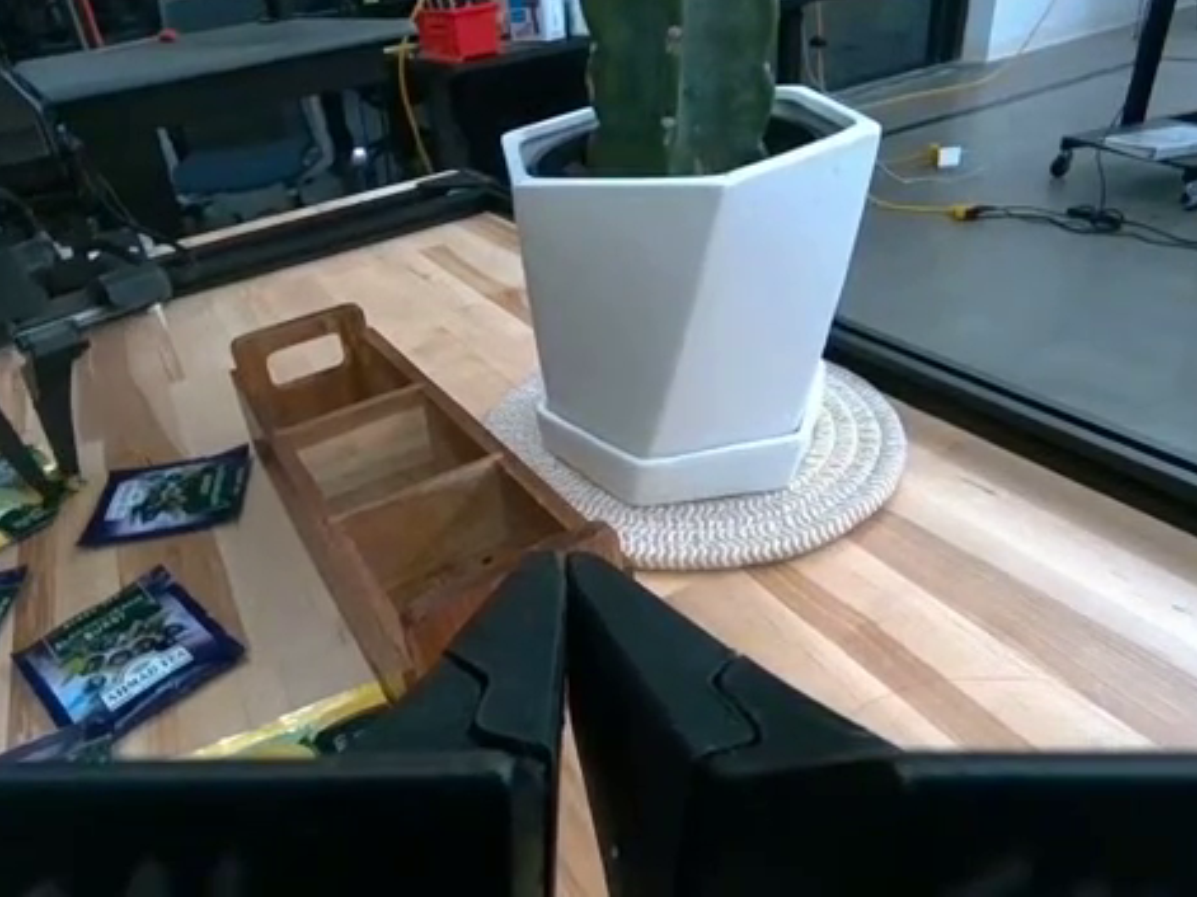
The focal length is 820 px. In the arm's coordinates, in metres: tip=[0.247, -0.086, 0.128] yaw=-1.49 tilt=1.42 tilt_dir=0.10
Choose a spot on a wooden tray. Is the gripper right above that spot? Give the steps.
Wooden tray: at (420, 512)
Where the gripper would land: below the image
Offset right in the image ≈ -0.056 m
Offset up in the image ≈ 0.169 m
Image right, in the arm's axes = (cos(yaw), sin(yaw)) = (cos(-1.49), sin(-1.49)) = (0.081, -0.997)
Image up, in the arm's axes = (-sin(yaw), cos(yaw)) = (0.997, 0.081)
Move = offset right * image right + offset up * image up = -0.056 * (0.081, -0.997) + 0.169 * (0.997, 0.081) = (0.164, 0.070) m
Target = tip + move = (0.247, -0.086) + (0.164, 0.070) = (0.411, -0.016) m
Length of the move = sqrt(0.164^2 + 0.070^2) = 0.178 m
Lined up (within 0.02 m)? 0.178 >= 0.02, so no
